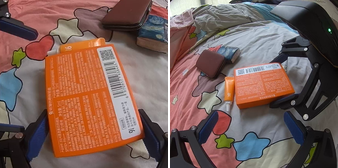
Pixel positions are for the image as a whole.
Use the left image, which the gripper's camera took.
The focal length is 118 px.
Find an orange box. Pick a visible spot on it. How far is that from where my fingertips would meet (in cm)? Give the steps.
Where the fingertips would meet: at (94, 112), depth ≈ 12.9 cm
Orange box: at (89, 102), depth ≈ 9.5 cm
Ahead = object depth − fingertip depth = 9.5 − 12.9 = -3.4 cm
Right of the fingertips ≈ -0.4 cm
Down from the fingertips ≈ -1.9 cm
Total distance = √(ahead² + right² + down²) = √((-3.4)² + (-0.4)² + (-1.9)²) = 3.9 cm
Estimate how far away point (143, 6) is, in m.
0.138
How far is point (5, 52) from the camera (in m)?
0.164
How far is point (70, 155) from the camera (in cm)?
7.7
